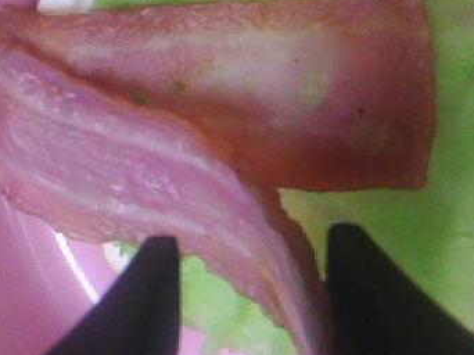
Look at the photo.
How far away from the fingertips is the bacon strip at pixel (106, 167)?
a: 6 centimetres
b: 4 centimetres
a
